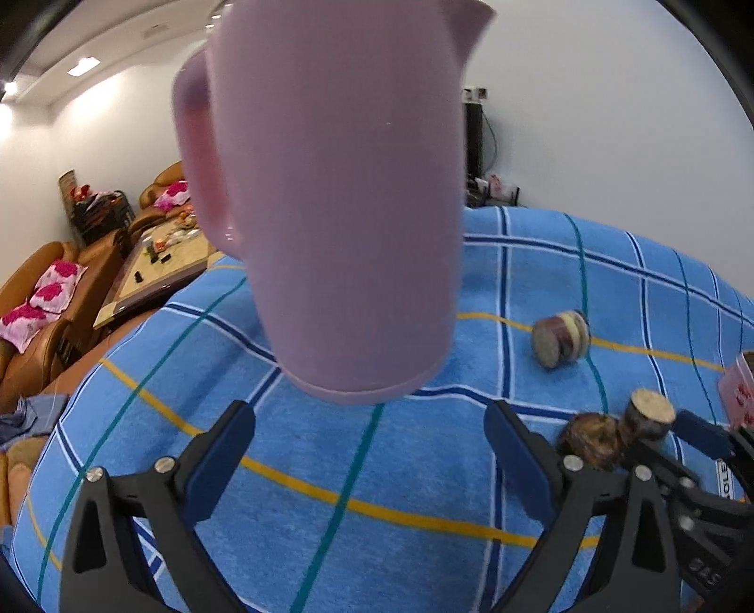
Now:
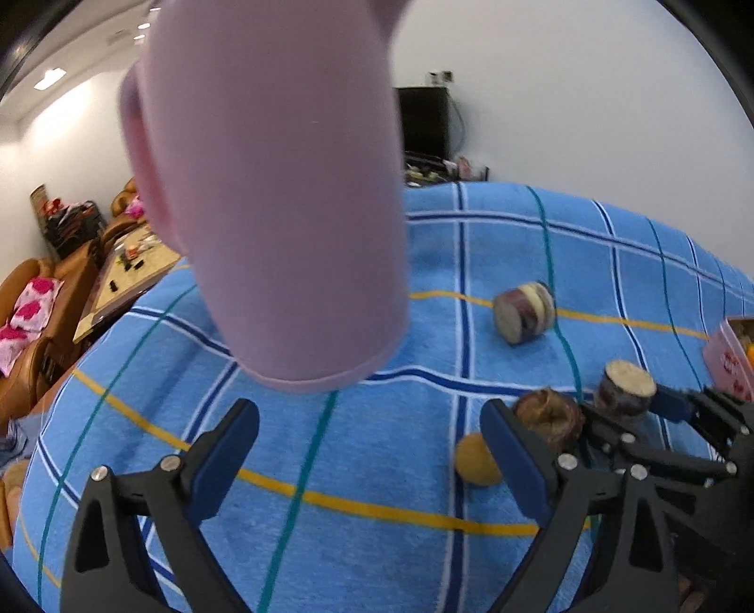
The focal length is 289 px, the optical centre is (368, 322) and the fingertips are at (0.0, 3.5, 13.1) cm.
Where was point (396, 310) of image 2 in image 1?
[445, 327]
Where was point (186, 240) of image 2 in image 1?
[241, 238]
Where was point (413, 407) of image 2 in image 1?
[458, 423]
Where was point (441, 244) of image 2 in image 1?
[485, 267]
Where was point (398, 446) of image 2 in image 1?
[443, 460]
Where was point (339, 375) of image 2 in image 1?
[386, 388]
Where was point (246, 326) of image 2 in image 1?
[296, 331]
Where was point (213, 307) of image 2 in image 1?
[262, 309]
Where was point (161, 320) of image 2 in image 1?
[202, 319]
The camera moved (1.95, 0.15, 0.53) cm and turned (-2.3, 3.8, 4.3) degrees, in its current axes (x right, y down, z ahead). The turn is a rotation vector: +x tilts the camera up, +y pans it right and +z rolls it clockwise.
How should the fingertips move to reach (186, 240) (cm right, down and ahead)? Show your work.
In image 1: (241, 238)
Lens distortion: too large to triangulate
Depth ≈ 11.3 cm
Right of the camera ≈ -8.6 cm
Down from the camera ≈ -3.9 cm
Offset = (right, down, depth) - fingertips = (-8.6, -3.9, 11.3) - (0.0, 3.5, 13.1) = (-8.6, -7.4, -1.8) cm
Between the fingers? no
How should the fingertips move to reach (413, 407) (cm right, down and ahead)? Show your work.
In image 1: (458, 423)
Lens distortion: too large to triangulate
Depth ≈ 15.2 cm
Right of the camera = (x - centre x) × depth / focal length = (413 - 368) × 15.2 / 289 = 2.4 cm
Down from the camera = (y - centre y) × depth / focal length = (407 - 322) × 15.2 / 289 = 4.5 cm
Offset = (right, down, depth) - fingertips = (2.4, 4.5, 15.2) - (0.0, 3.5, 13.1) = (2.4, 1.0, 2.1) cm
Between the fingers? no
